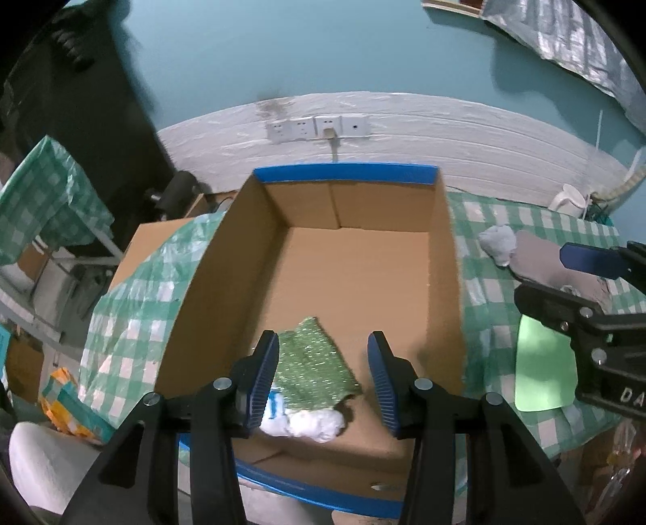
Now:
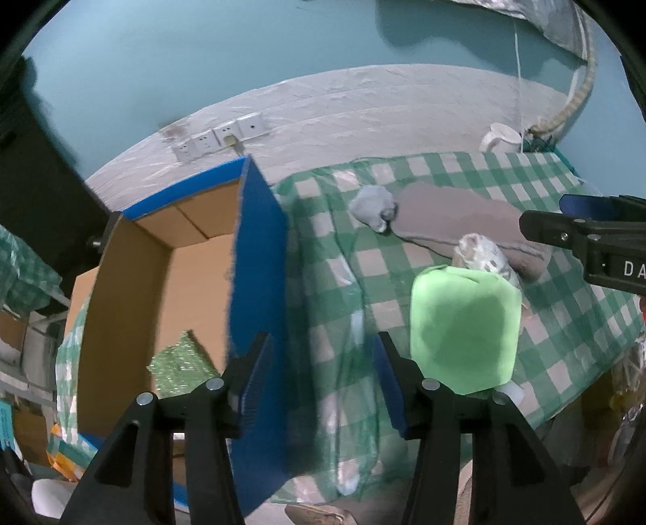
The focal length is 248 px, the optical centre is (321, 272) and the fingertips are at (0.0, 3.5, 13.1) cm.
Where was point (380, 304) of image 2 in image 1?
[499, 327]
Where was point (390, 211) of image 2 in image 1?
[514, 251]
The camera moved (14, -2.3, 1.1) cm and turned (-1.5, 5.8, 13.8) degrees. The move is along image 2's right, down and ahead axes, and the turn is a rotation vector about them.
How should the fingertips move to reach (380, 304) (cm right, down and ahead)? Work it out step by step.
Match in image 1: (499, 327)
Lens distortion: too large to triangulate
Depth ~ 25.5 cm
Right of the camera ~ 6.3 cm
Down from the camera ~ 3.4 cm
Offset = (right, down, depth) - fingertips = (6.3, 3.4, 25.5) - (0.0, 3.5, 13.1) = (6.3, -0.1, 12.4) cm
If I closed now, would that point be between the fingertips? no
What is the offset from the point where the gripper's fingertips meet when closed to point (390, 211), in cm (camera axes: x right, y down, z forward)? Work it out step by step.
Match in image 1: (514, 251)
Lens distortion: too large to triangulate
Depth ~ 27.6 cm
Right of the camera ~ 8.0 cm
Down from the camera ~ -7.1 cm
Offset = (right, down, depth) - fingertips = (8.0, -7.1, 27.6) - (0.0, 3.5, 13.1) = (8.0, -10.6, 14.5) cm
If I closed now, would that point be between the fingertips? no
